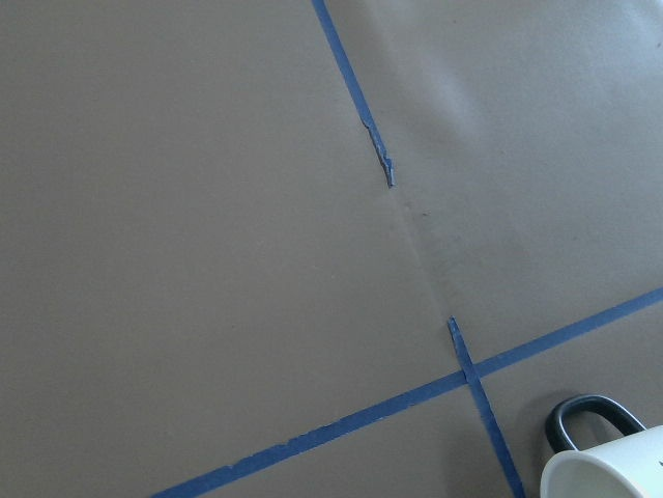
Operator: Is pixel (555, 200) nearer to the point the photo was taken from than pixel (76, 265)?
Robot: No
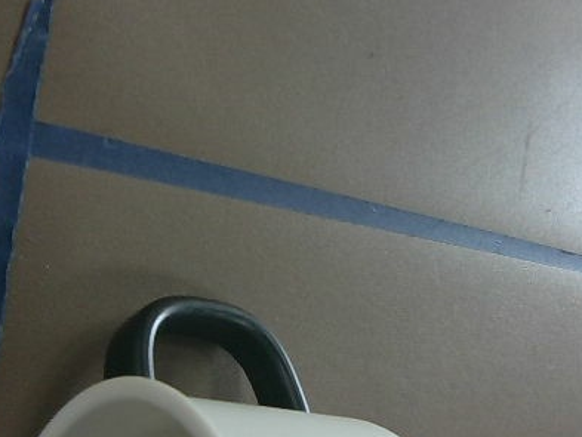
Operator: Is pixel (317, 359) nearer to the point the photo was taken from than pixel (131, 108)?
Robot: No
